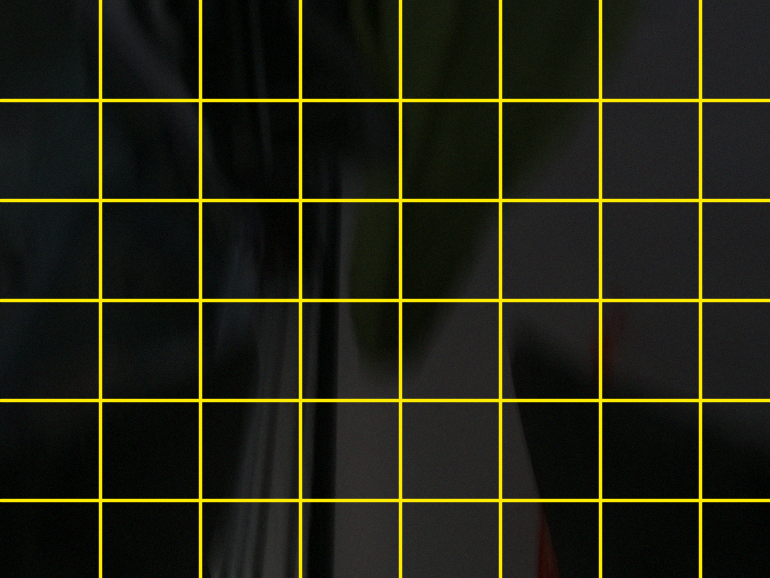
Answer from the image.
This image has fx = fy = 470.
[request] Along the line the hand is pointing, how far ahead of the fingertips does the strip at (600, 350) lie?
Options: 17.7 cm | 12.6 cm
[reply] 12.6 cm
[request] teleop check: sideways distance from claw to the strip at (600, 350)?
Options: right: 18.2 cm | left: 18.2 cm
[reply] right: 18.2 cm
